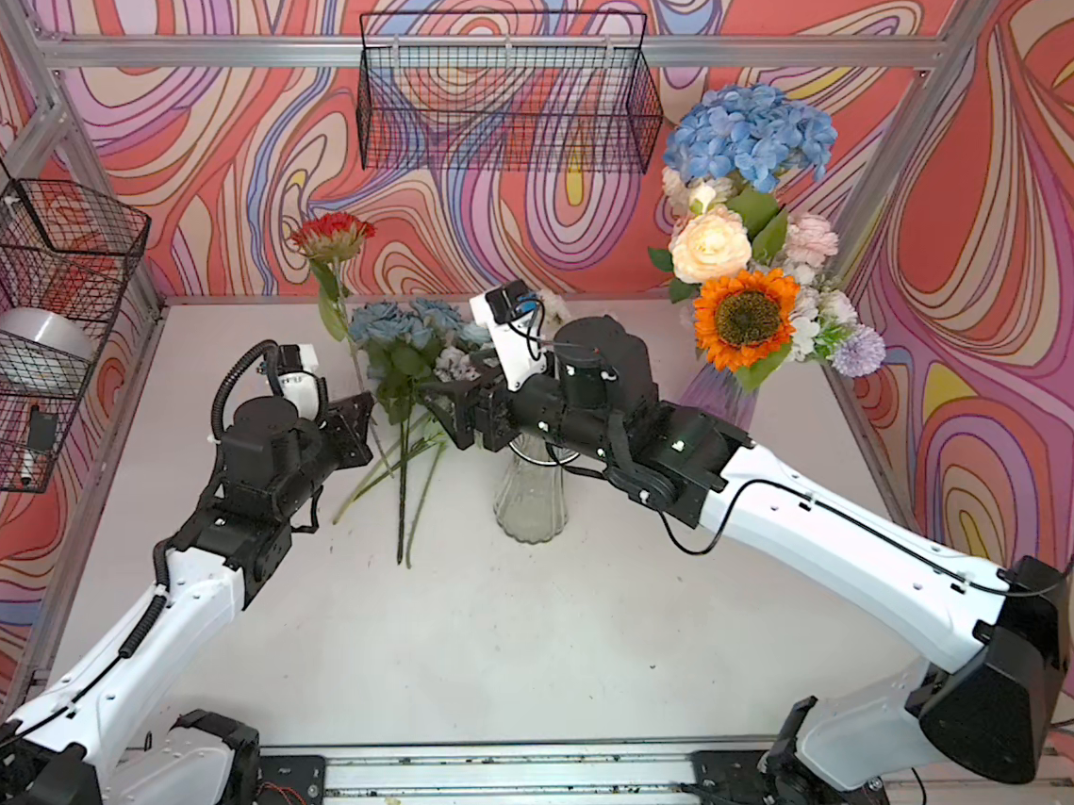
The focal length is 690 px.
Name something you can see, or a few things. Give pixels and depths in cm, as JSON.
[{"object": "pink peony flower stem", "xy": [812, 240], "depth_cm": 85.8}, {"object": "orange flower green leaves stem", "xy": [745, 322], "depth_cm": 68.2}, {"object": "blue hydrangea flower stem", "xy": [753, 132], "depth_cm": 75.4}, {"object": "cream peach rose bunch", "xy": [711, 241], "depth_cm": 72.7}, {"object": "pastel mixed flower bouquet", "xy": [826, 329], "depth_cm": 79.1}, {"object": "silver tape roll", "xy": [42, 350], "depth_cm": 71.2}]
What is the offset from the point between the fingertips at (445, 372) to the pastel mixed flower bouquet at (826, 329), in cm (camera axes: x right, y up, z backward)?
43.5, 4.9, -8.2
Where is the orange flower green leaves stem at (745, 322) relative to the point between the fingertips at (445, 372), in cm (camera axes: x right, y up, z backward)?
29.6, 5.0, 2.7
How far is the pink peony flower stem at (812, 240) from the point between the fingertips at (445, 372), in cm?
50.5
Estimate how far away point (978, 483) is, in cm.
88.8
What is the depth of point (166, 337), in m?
1.192
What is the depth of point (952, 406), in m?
0.948
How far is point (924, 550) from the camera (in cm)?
45.6
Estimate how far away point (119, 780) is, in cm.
51.7
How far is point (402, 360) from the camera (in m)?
1.013
